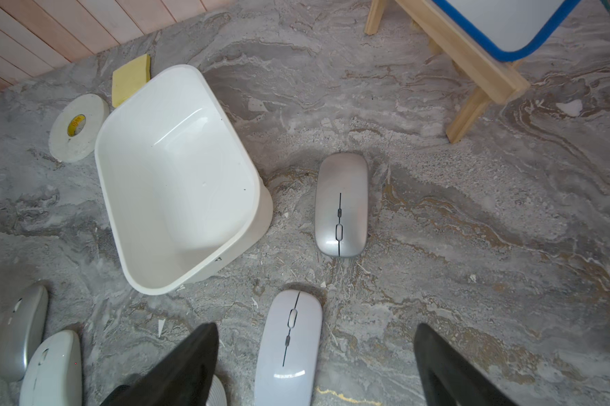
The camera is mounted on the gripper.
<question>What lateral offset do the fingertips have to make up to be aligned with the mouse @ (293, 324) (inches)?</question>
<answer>Left by 0.9 in.</answer>
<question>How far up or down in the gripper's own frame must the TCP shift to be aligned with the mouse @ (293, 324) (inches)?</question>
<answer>Down by 4.5 in.</answer>
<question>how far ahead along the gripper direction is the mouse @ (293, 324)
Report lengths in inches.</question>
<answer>3.6 in.</answer>
